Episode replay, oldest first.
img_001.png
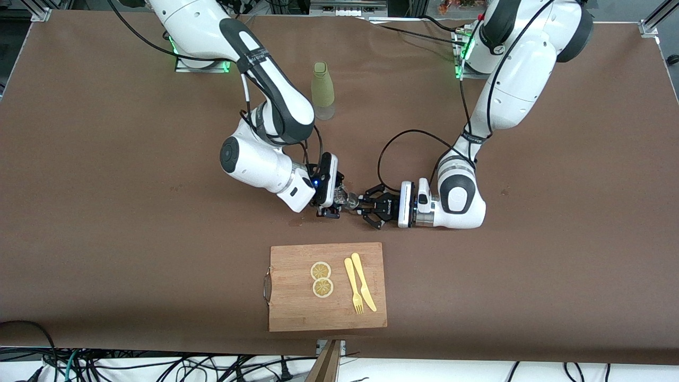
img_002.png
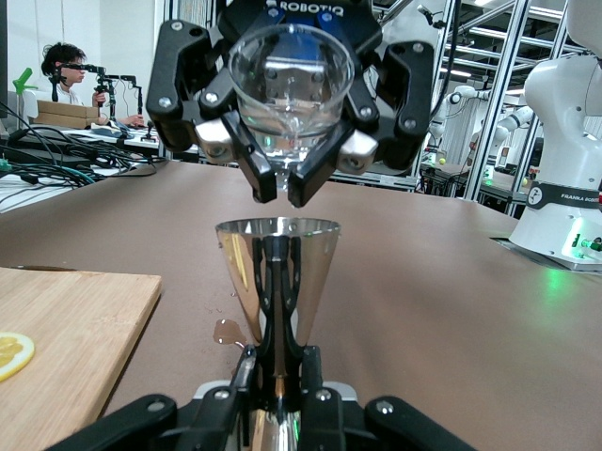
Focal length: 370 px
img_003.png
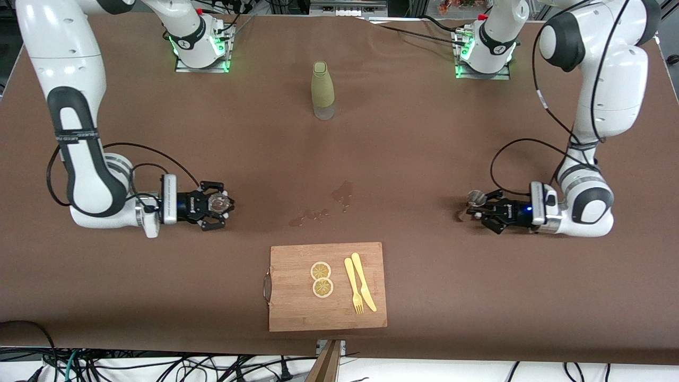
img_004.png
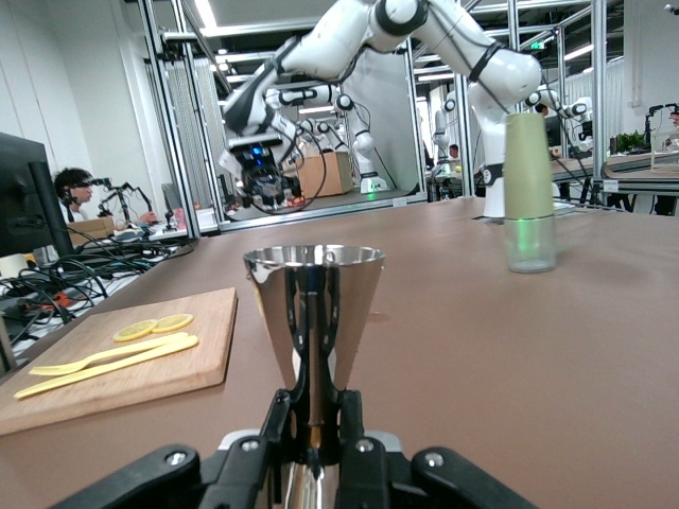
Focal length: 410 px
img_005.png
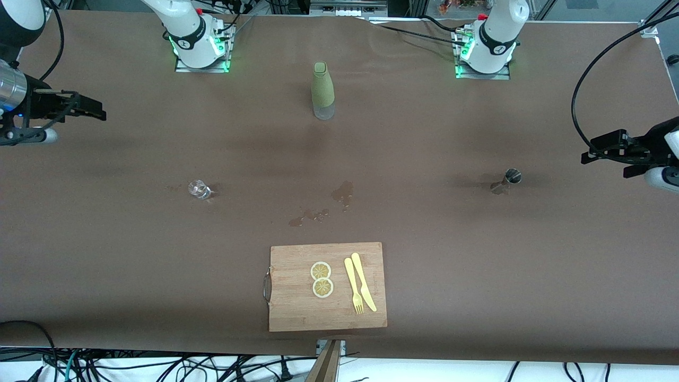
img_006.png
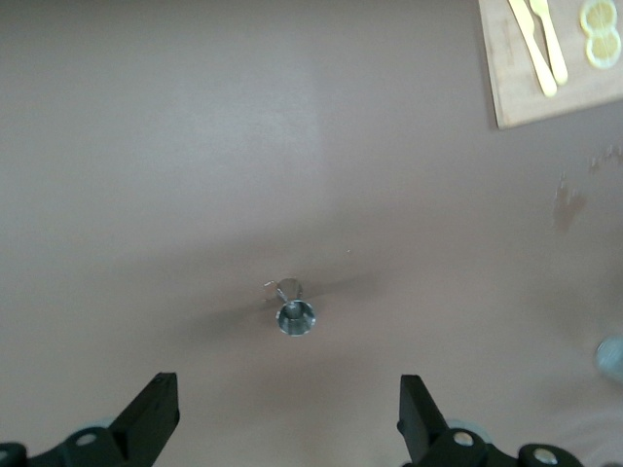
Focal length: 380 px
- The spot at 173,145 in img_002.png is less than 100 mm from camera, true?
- no
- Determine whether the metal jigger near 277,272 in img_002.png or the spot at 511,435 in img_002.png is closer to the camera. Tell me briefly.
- The metal jigger near 277,272 in img_002.png.
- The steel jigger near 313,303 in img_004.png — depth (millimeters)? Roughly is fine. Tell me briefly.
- Looks like 115 mm.
